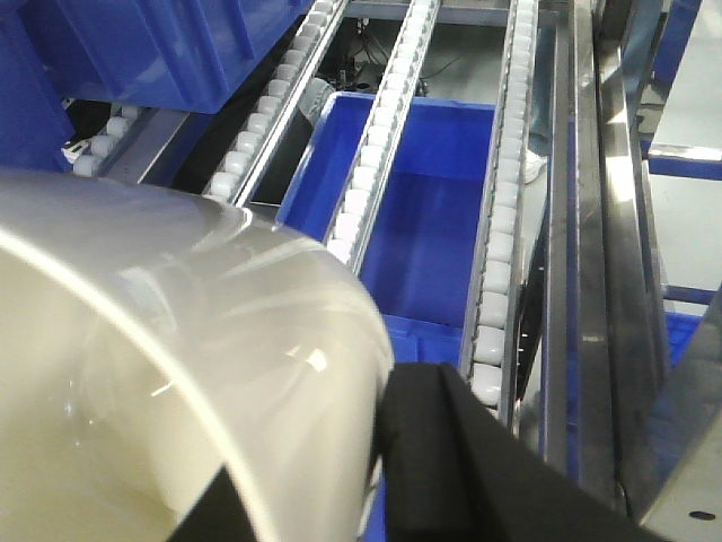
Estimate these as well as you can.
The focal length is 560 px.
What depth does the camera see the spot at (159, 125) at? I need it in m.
0.60 m or so.

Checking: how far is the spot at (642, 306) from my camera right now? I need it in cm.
It's about 42 cm away.

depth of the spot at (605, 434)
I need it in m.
0.37 m.

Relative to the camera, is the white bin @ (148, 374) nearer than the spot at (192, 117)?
yes

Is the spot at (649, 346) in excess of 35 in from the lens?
no

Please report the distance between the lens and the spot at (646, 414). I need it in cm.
Somewhere near 35 cm.

